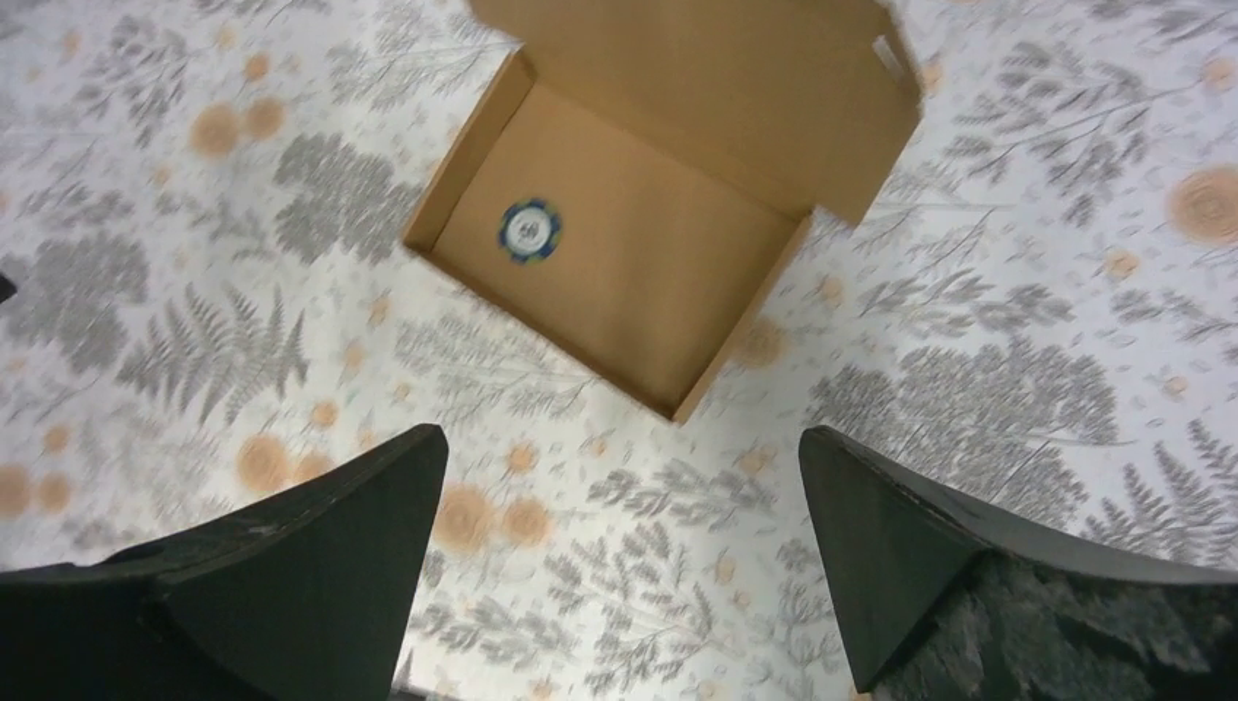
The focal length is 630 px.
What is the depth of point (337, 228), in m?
0.420
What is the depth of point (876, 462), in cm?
11.3
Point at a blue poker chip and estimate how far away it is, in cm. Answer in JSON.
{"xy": [530, 227], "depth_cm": 39.0}
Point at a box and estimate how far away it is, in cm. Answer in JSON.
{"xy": [681, 117], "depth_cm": 32.8}
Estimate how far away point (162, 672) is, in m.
0.061
